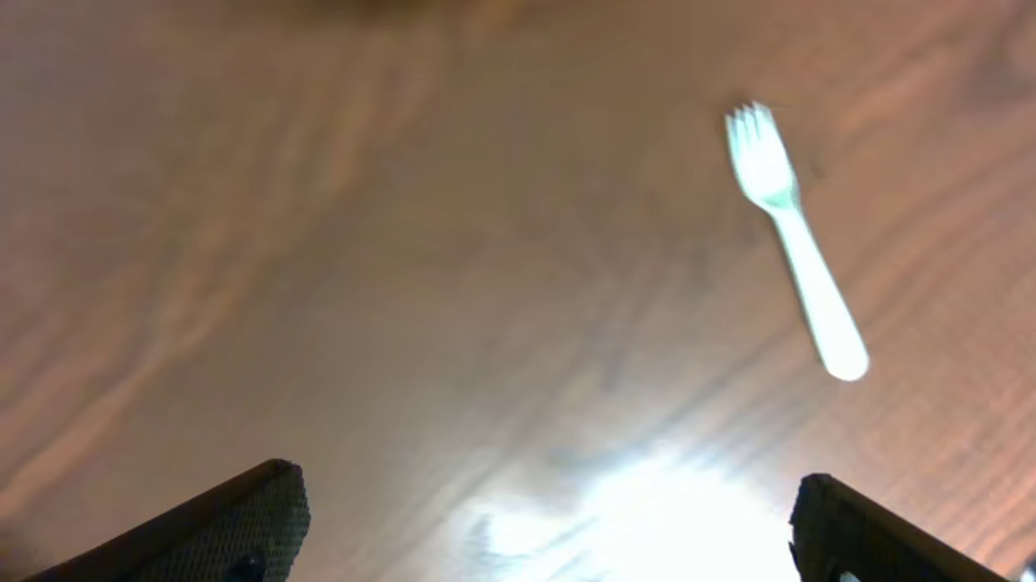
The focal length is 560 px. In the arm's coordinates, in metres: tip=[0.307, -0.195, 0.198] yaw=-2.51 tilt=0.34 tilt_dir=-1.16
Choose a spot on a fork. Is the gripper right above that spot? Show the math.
Fork: pixel (761, 163)
Going straight down, the gripper lands at: (517, 332)
Error right in the image ~ 0.133 m
Error up in the image ~ 0.091 m
Image right, in the arm's axes = (cos(yaw), sin(yaw)) = (cos(-2.51), sin(-2.51)) = (-0.807, -0.590)
Image up, in the arm's axes = (-sin(yaw), cos(yaw)) = (0.590, -0.807)
Move = error right * image right + error up * image up = 0.133 * (-0.807, -0.590) + 0.091 * (0.590, -0.807) = (-0.054, -0.152) m
New position = tip + move = (0.307, -0.195) + (-0.054, -0.152) = (0.253, -0.347) m
Distance to move = sqrt((-0.054)**2 + (-0.152)**2) = 0.161 m
Lined up (within 0.02 m)? 0.161 >= 0.02, so no
